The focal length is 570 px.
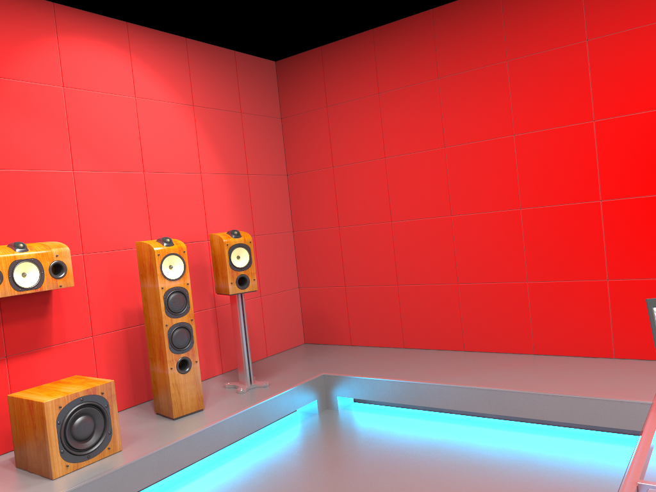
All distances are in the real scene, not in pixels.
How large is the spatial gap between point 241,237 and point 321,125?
1482 mm

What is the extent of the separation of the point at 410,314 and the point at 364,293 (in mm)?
443

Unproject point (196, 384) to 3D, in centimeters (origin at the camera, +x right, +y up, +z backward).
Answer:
(-78, -82, -336)

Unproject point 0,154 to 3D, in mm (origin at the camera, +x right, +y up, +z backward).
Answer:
(-1766, 492, -3061)

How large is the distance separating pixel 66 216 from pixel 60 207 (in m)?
0.06

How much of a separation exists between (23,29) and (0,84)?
37 centimetres

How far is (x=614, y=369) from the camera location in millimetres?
3356

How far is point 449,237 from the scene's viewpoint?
4167 mm

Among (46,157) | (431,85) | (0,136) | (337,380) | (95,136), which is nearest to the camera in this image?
(0,136)

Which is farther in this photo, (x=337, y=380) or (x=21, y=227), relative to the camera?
(x=337, y=380)

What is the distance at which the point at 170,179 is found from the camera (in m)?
3.97

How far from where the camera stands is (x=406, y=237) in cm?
438

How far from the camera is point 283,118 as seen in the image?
16.3 ft

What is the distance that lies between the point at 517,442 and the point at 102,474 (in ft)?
6.90

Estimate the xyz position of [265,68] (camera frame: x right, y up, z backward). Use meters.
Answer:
(-0.53, 1.52, -4.86)

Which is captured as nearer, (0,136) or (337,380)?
(0,136)

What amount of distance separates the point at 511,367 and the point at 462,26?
235 centimetres

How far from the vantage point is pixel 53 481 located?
256 cm

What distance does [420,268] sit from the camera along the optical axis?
433 cm

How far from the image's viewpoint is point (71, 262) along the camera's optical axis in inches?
122

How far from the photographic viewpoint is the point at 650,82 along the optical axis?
11.0 ft

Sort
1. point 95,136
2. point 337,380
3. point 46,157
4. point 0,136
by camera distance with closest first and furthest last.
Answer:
point 0,136
point 46,157
point 95,136
point 337,380
